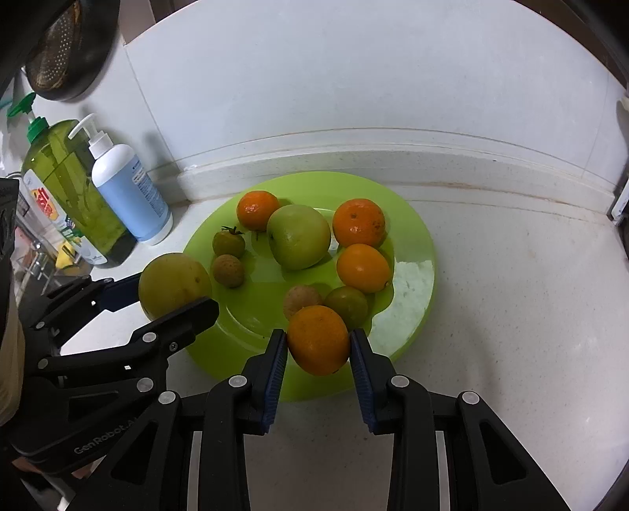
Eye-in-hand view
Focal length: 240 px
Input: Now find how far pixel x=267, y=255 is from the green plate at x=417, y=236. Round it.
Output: approximately 5 inches
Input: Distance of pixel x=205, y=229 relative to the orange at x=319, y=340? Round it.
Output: approximately 7 inches
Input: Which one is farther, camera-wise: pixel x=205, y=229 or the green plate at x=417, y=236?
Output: pixel x=205, y=229
